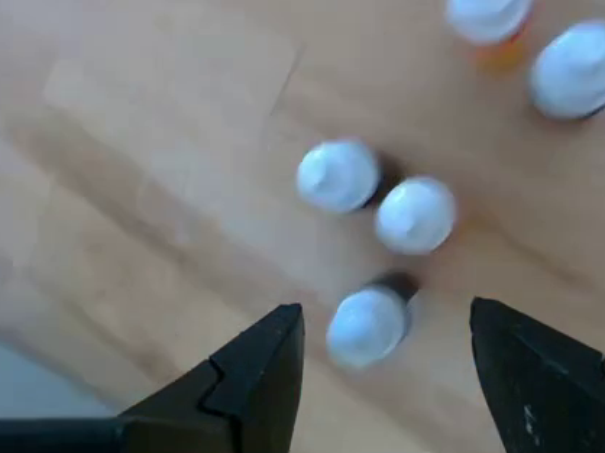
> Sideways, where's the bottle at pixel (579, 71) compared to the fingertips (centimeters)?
Estimate: 3.6 cm to the right.
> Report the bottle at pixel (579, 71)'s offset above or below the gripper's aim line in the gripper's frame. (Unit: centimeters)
It's 5.4 cm up.
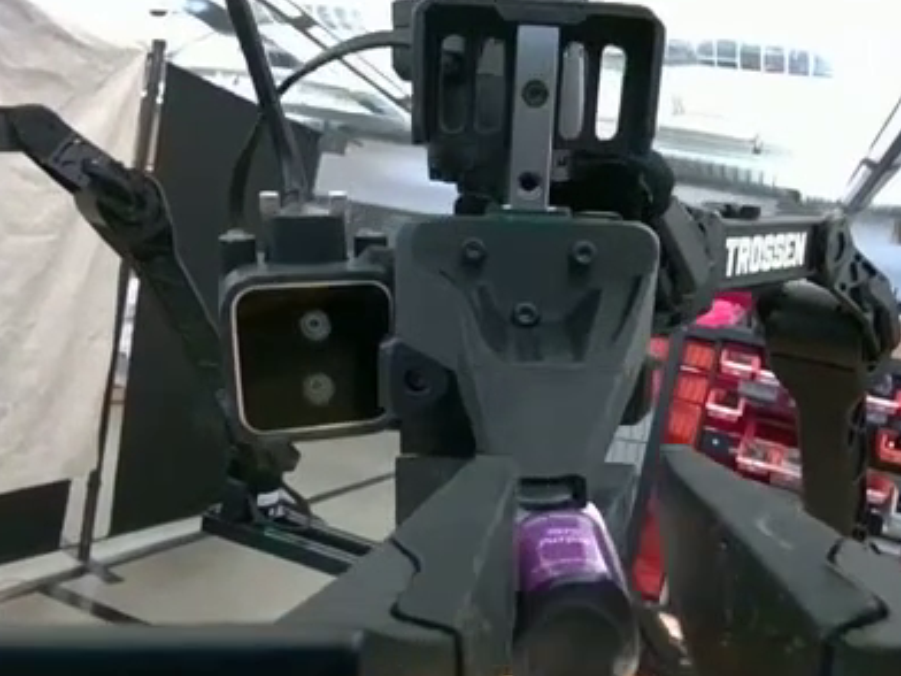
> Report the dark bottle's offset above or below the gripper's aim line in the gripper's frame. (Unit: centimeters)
It's 1.6 cm down.
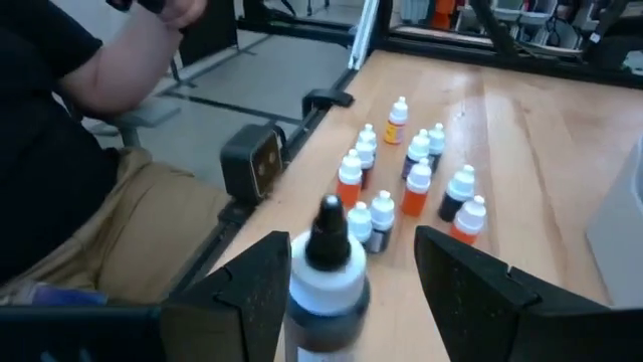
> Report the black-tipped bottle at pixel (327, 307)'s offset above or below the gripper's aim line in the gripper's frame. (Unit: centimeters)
It's 1.9 cm down.
